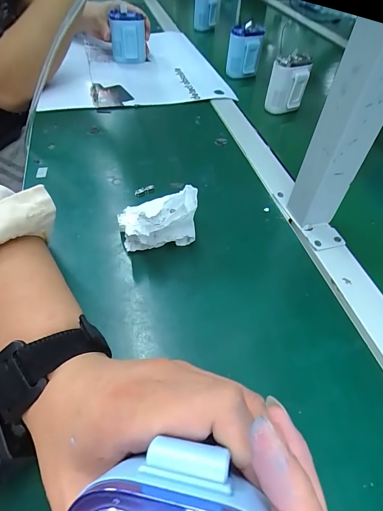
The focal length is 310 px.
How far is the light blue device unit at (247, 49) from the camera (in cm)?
59.0
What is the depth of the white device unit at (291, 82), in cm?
51.0
